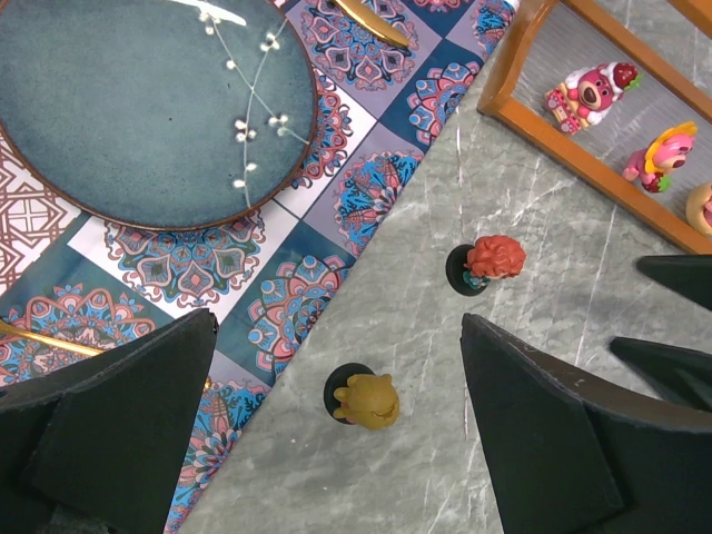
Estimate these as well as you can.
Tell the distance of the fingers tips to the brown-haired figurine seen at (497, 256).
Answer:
~22.8 centimetres
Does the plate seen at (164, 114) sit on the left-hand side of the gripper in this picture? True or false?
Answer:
True
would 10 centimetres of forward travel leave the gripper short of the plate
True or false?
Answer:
True
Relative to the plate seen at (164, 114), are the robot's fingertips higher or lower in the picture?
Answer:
Lower
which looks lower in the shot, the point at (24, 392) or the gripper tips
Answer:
The point at (24, 392)
